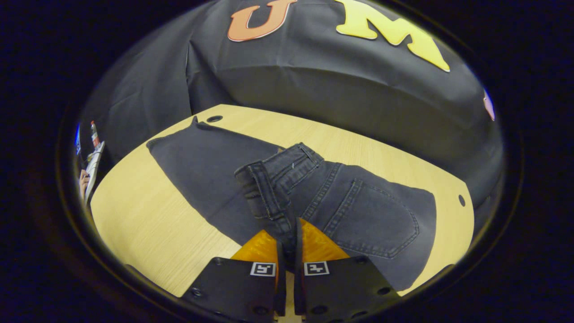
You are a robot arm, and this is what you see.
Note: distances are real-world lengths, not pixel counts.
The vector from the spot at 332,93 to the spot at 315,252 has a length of 42.6 centimetres.
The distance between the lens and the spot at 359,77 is 28.6 centimetres.
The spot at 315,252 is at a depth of 7.6 centimetres.
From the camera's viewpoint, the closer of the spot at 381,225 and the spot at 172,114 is the spot at 381,225.
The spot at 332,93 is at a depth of 35.7 centimetres.
